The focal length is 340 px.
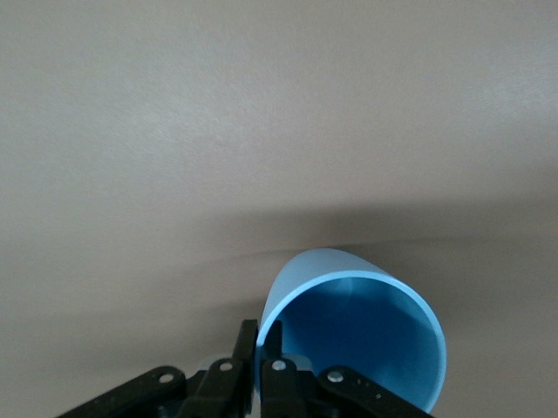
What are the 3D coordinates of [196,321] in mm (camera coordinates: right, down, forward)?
(-58, 74, 230)

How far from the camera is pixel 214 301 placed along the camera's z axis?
0.745 ft

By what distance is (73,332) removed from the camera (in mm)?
231

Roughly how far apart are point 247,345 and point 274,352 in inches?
0.47

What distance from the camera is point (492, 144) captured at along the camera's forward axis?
0.719 feet

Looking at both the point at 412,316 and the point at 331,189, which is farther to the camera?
the point at 331,189

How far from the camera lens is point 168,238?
218 mm

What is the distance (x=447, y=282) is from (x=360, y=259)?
0.323 feet

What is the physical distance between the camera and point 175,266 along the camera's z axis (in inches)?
8.72

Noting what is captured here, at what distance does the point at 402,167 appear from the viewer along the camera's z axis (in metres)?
0.220

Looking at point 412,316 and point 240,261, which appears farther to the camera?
point 240,261

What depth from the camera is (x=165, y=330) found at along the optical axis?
0.756ft

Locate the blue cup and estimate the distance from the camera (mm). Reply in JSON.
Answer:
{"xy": [366, 334], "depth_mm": 200}

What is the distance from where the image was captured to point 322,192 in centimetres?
21.7

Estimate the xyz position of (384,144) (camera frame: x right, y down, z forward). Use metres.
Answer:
(0.066, -0.044, 0.216)

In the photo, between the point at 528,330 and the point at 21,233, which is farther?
the point at 528,330

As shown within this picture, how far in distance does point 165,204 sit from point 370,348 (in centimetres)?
15.1

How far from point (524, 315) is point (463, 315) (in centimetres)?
4.5
